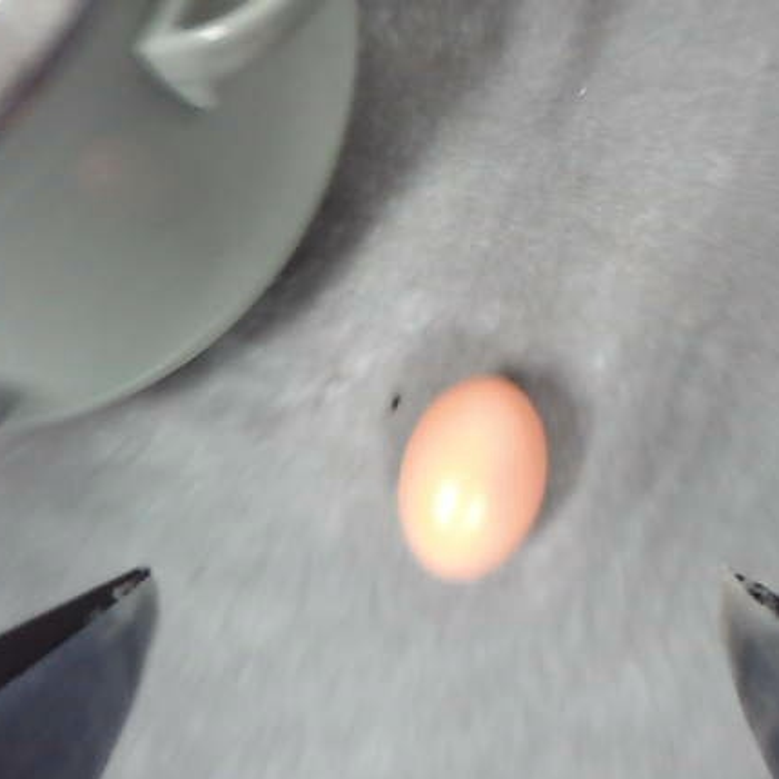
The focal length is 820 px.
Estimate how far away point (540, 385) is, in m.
0.267
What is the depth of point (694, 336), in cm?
25.9
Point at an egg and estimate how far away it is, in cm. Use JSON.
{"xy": [473, 476], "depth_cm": 23.0}
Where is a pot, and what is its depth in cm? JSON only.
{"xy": [135, 218], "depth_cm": 20.4}
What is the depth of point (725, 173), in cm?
26.5
